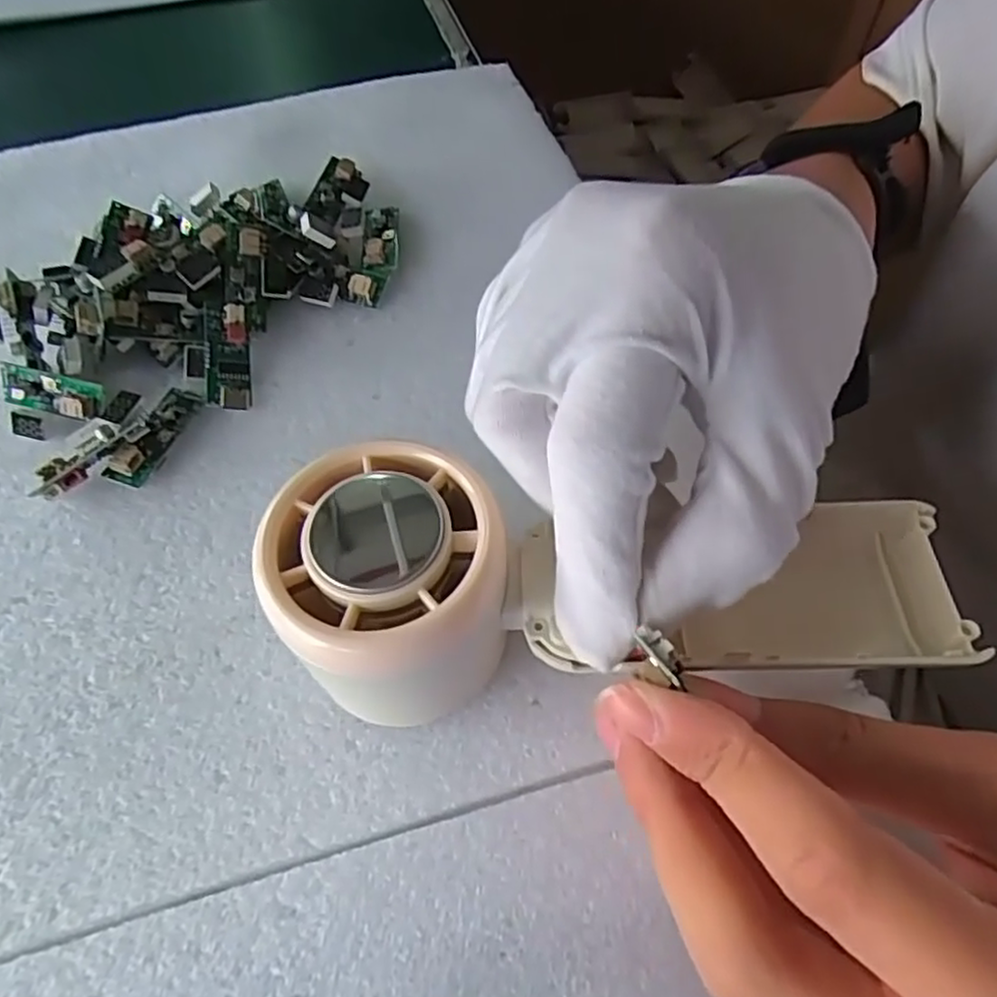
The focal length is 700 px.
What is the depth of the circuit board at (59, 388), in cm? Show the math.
Edge pixels: (1, 382), (103, 406)
True size ≈ 3.5 cm
Size in pixels = √((103 − 1)² + (406 − 382)²) = 105 px
Distance from the camera = focal length × true size / size in pixels = 700 × 3.5 / 105 = 23.3 cm
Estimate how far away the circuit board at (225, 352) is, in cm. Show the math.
Edge pixels: (225, 307), (226, 410)
True size ≈ 3.5 cm
Size in pixels = √((226 − 225)² + (410 − 307)²) = 103 px
Distance from the camera = focal length × true size / size in pixels = 700 × 3.5 / 103 = 23.8 cm
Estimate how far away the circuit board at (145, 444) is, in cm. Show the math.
Edge pixels: (188, 391), (119, 483)
True size ≈ 3.7 cm
Size in pixels = √((188 − 119)² + (483 − 391)²) = 115 px
Distance from the camera = focal length × true size / size in pixels = 700 × 3.7 / 115 = 22.5 cm
